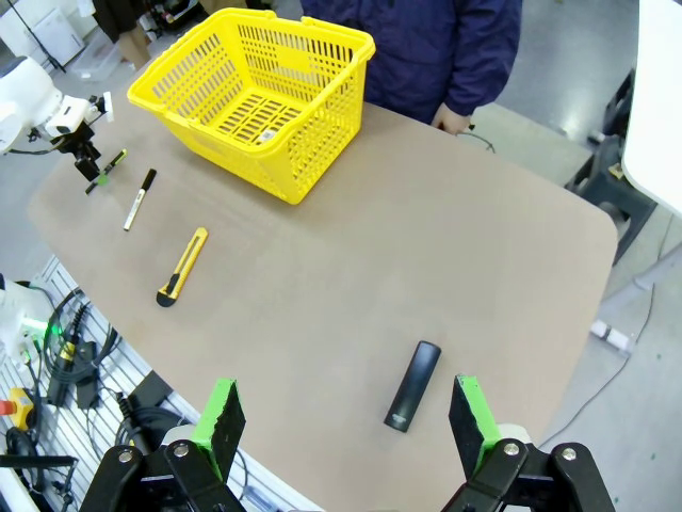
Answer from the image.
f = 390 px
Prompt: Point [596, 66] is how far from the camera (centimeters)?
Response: Close to 185.3 centimetres.

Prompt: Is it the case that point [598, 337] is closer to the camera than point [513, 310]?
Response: no

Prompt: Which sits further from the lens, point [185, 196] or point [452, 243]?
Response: Point [185, 196] sits farther back.

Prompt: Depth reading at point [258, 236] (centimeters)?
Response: 60.6 centimetres from the camera.

